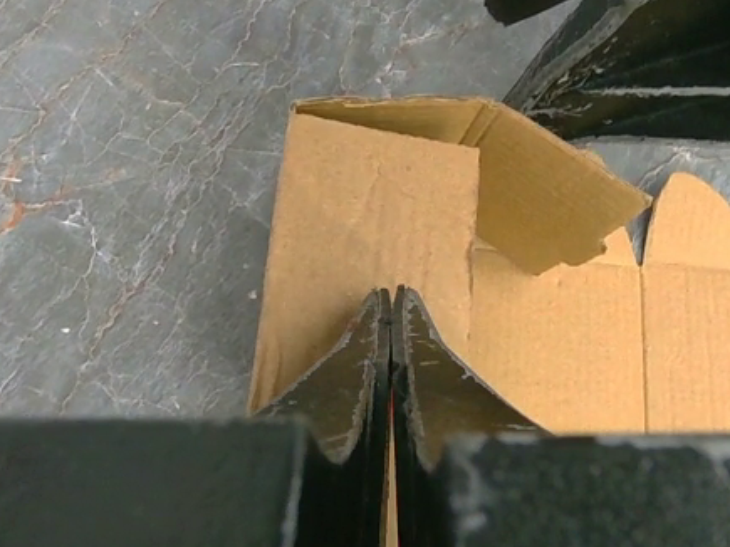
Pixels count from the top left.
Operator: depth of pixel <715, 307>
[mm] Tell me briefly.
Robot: The estimated depth of pixel <715, 307> from the camera is 256 millimeters.
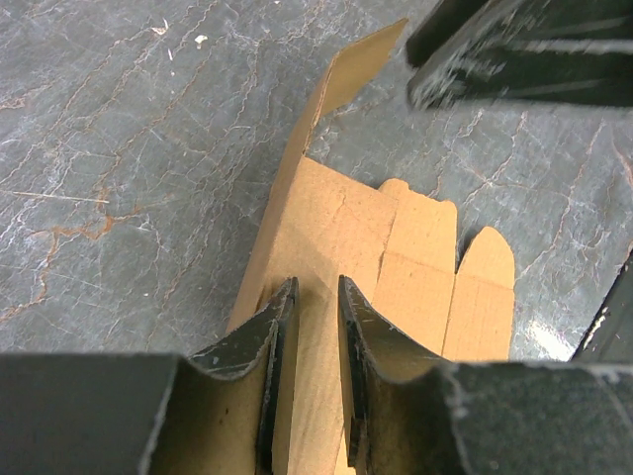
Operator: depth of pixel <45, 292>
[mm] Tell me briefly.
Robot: The estimated depth of pixel <45, 292> from the camera is 203 millimeters.
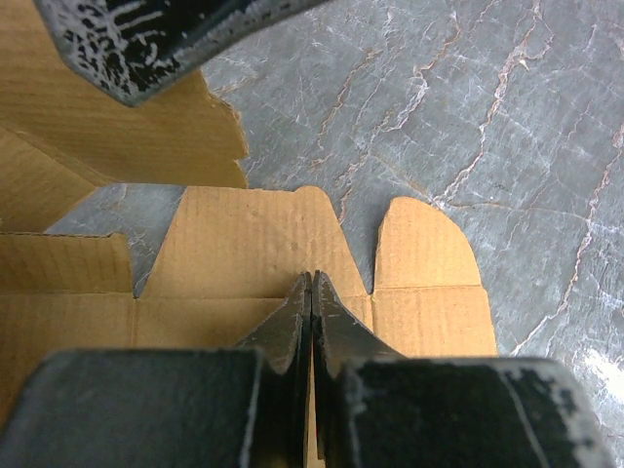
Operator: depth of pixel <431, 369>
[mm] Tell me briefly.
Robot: The estimated depth of pixel <431, 369> from the camera is 33 millimeters.
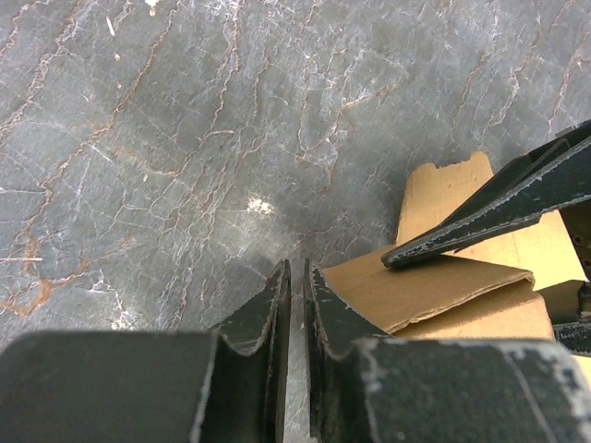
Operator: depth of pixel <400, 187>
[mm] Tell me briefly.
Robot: The estimated depth of pixel <400, 187> from the camera is 201 millimeters.
